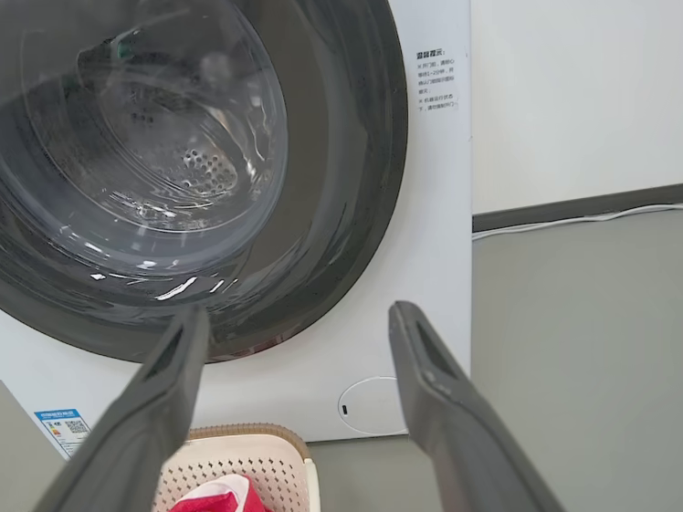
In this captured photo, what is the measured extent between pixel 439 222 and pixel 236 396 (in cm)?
33.4

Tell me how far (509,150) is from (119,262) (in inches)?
29.06

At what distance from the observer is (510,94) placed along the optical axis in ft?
2.70

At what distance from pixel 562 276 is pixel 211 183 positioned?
27.20 inches

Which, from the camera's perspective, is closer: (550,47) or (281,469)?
(281,469)

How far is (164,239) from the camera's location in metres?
0.45

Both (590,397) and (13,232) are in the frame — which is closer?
(13,232)

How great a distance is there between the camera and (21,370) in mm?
536

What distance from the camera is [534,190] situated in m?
0.94

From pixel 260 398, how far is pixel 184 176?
0.965 feet

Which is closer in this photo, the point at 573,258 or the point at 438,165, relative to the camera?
the point at 438,165

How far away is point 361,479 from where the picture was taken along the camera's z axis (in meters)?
0.58

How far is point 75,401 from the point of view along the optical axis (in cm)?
57.1

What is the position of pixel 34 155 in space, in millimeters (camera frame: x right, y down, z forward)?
(-301, -98, 401)

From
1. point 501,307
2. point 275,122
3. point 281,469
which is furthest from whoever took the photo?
point 501,307

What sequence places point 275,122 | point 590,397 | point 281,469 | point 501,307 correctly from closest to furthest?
point 275,122 < point 281,469 < point 590,397 < point 501,307

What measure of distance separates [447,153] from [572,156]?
2.068 ft

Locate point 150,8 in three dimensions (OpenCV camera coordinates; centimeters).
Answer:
(-15.1, -19.7, 33.0)

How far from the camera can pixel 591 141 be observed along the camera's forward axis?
881mm

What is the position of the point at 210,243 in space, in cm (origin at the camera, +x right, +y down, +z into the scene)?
(-13.0, -1.2, 42.9)

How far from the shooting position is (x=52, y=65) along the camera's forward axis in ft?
1.18

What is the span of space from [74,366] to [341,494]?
0.37 metres

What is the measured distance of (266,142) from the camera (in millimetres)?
383
